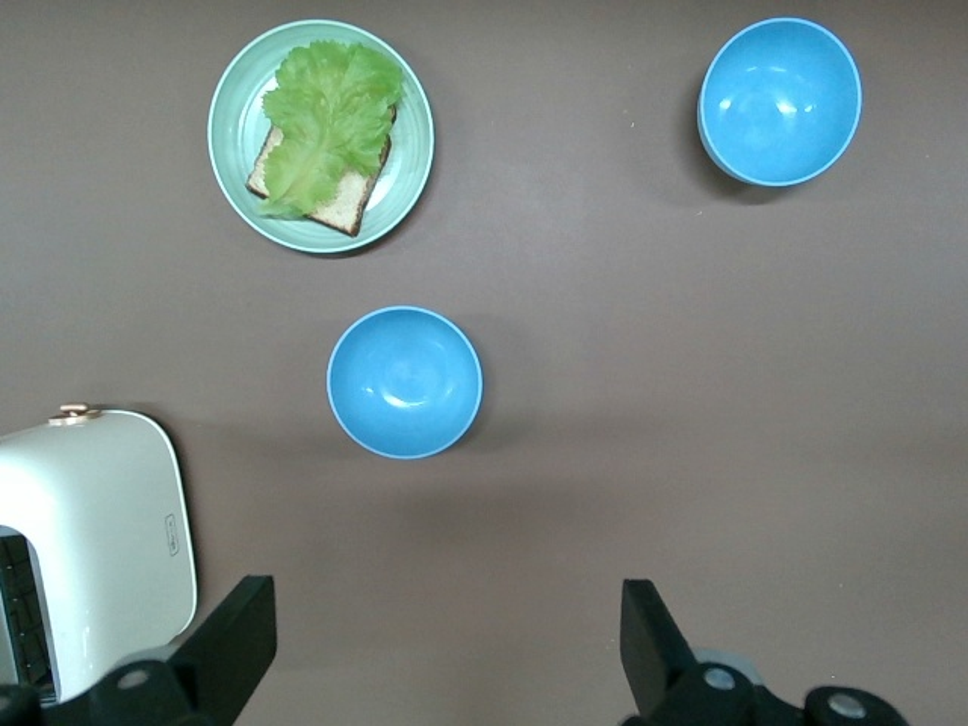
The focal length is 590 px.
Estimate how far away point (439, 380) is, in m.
0.54
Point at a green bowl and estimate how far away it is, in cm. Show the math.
Location: (236, 120)
Opposite edges: (238, 54), (403, 219)
Span in the image = √((403 − 238)² + (219 − 54)²) = 233 px
True span ≈ 20.4 cm
Depth = focal length × true span ÷ span in the image = 590 × 20.4 ÷ 233 = 51.7 cm
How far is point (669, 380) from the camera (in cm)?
56.2
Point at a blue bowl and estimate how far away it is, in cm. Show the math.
Location: (781, 86)
Opposite edges: (699, 102), (861, 102)
Span in the image = 861 − 699 = 162 px
True span ≈ 13.3 cm
Depth = focal length × true span ÷ span in the image = 590 × 13.3 ÷ 162 = 48.4 cm
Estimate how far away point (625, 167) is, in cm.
54.0
